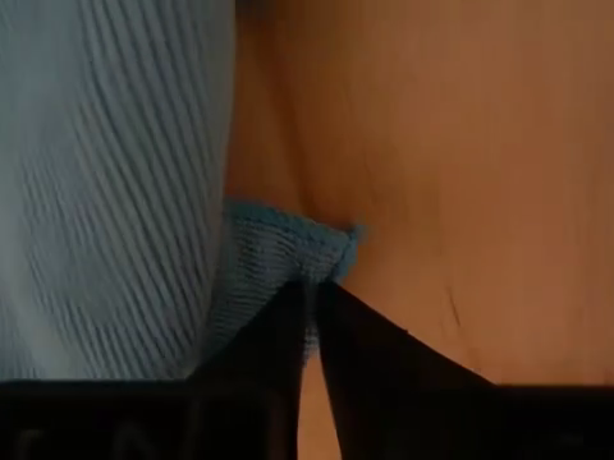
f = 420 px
How far does point (411, 288) lie from the point of view of this shot?
Approx. 11.2 centimeters.
Depth reading at point (362, 257)?
Approx. 10.8 centimeters.
Ranking point (104, 322) and point (145, 32) by distance from the camera, which comes out farther?
Point (104, 322).
Give the depth of point (365, 263) relative to the camera.
Approx. 10.9 centimeters.
What's the 3D distance point (362, 257) to point (402, 139)?
Approx. 3.1 centimeters.
